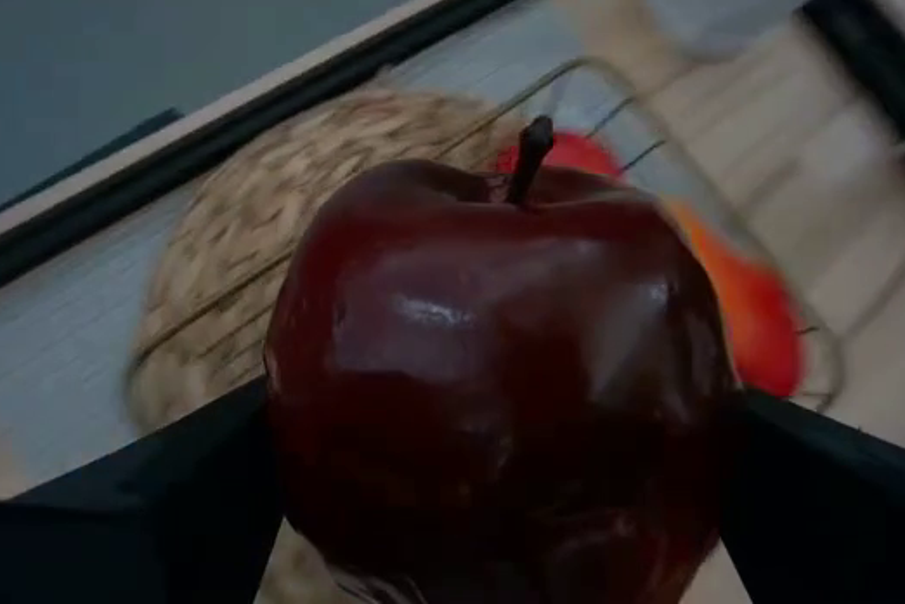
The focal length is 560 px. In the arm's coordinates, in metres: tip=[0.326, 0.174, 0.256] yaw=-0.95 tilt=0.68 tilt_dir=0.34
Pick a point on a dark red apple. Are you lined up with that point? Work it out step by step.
Dark red apple: at (493, 370)
Spot straight below the gripper: (497, 394)
Offset right in the picture ≈ -0.013 m
Offset up in the picture ≈ -0.002 m
Picture right, in the arm's axes = (cos(yaw), sin(yaw)) = (cos(-0.95), sin(-0.95)) = (0.582, -0.813)
Picture up, in the arm's axes = (-sin(yaw), cos(yaw)) = (0.813, 0.582)
Move = offset right * picture right + offset up * picture up = -0.013 * (0.582, -0.813) + (-0.002) * (0.813, 0.582) = (-0.009, 0.009) m
Target = tip + move = (0.326, 0.174) + (-0.009, 0.009) = (0.317, 0.183) m
Distance to move = sqrt((-0.009)^2 + 0.009^2) = 0.013 m
Lined up (within 0.02 m)? 0.013 < 0.02, so yes
